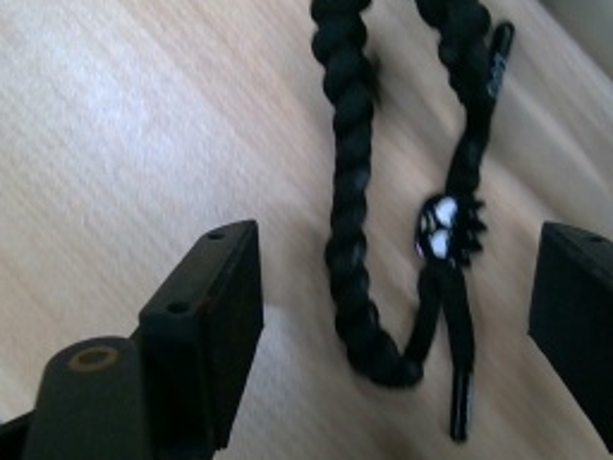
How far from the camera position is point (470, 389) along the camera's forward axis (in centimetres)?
10.8

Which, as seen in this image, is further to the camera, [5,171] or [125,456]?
[5,171]

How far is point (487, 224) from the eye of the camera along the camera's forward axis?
105mm

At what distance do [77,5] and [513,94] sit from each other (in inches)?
3.68

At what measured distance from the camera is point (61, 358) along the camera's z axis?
0.068 m

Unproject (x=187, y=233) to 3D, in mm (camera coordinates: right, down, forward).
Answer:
(-26, 1, 117)

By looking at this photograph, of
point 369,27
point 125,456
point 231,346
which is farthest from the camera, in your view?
point 369,27

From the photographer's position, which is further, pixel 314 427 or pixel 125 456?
pixel 314 427

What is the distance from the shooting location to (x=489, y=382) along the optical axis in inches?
4.27

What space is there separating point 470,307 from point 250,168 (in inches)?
2.19

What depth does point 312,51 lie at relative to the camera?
0.354ft

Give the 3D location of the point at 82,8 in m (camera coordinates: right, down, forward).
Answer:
(-0.047, -0.047, 0.116)

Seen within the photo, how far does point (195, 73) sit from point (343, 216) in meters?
0.044

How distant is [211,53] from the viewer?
0.112m

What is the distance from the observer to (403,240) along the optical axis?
4.28 inches

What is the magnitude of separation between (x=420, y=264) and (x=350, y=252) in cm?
1.5

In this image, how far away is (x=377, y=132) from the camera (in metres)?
0.107

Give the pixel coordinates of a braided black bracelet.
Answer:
(365, 195)
